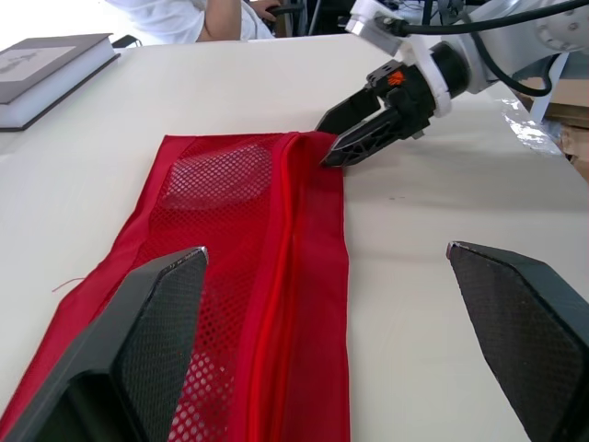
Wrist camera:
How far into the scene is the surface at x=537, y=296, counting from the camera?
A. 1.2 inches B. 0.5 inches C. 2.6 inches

C

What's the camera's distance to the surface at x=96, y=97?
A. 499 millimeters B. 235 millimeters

A

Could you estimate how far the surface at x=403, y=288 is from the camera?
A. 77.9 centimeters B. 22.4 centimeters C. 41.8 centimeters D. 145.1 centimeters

B

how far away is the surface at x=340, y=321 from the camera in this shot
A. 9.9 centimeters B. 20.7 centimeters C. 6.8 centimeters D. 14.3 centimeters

B

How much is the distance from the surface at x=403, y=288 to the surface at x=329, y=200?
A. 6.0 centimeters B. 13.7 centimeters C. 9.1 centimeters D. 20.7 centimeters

C

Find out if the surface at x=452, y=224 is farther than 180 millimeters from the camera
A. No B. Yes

B

